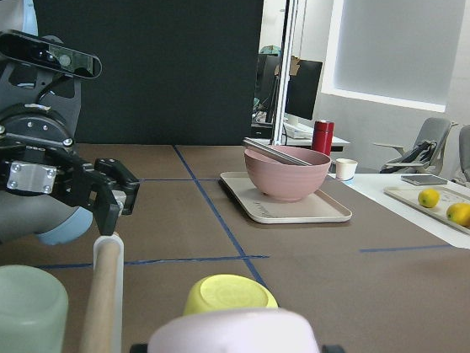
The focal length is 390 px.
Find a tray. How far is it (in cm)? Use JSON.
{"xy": [317, 207], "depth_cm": 84.4}
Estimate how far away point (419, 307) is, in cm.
51.3
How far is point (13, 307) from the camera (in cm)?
19.9
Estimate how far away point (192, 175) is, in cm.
104.2
